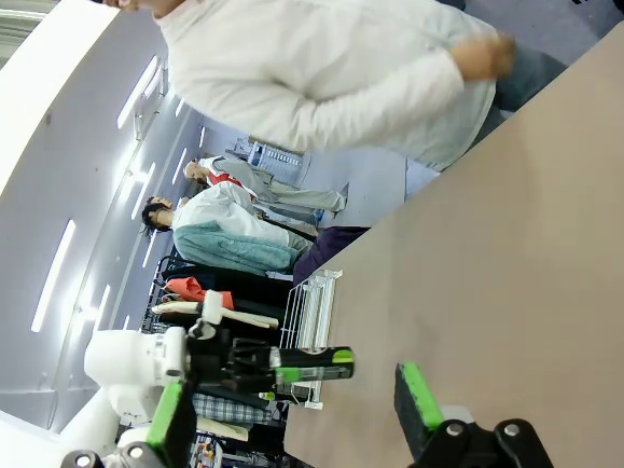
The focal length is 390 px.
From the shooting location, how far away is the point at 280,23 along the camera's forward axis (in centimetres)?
58.5

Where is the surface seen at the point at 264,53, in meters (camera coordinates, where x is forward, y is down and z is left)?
(0.597, -0.297, 0.075)

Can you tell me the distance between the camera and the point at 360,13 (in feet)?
1.947

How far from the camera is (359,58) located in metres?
0.611

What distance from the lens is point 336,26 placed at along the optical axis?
593 millimetres

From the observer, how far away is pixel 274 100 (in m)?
0.632

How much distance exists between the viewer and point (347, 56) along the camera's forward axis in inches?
23.97

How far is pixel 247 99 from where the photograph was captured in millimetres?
634

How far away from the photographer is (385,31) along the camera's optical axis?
60.1 cm

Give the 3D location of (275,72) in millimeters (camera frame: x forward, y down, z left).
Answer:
(616, -268, 59)

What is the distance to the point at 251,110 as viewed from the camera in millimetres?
642
